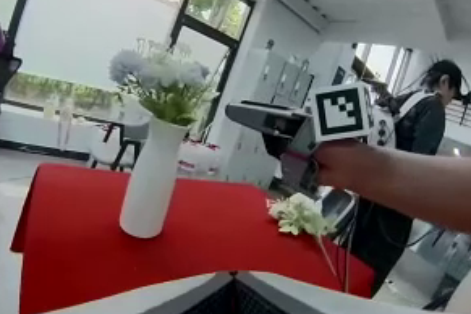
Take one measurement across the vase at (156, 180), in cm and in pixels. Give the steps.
Real size: about 8.2 cm
Edges: (131, 173), (173, 185)
Size in the image = sqrt((173 - 131)^2 + (185 - 173)^2) = 44 px
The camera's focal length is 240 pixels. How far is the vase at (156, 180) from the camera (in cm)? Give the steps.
Depth = focal length * real size / size in the image = 240 * 8.2 / 44 = 44.7 cm
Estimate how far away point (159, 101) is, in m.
0.396
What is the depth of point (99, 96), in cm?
268.3
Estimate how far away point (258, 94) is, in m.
2.943
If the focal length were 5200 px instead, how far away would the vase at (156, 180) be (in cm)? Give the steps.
Depth = focal length * real size / size in the image = 5200 * 8.2 / 44 = 969.1 cm
